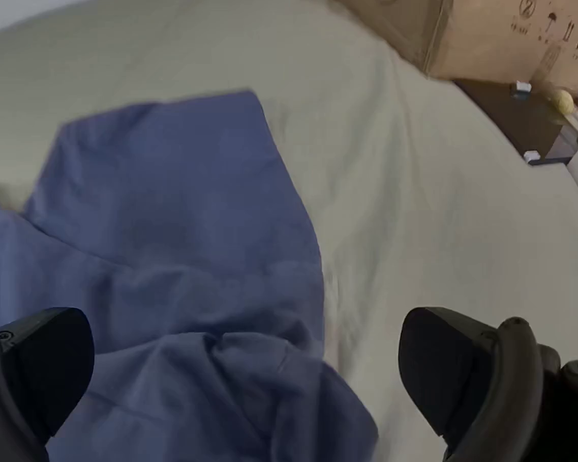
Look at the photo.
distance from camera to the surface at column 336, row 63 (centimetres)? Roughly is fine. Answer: 30 centimetres
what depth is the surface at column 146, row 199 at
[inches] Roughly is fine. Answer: 7 inches
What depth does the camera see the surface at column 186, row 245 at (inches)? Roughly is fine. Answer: 7 inches
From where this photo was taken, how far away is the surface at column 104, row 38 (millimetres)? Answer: 310 millimetres
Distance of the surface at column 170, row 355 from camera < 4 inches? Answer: No
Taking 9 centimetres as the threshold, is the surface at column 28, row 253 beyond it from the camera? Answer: Yes
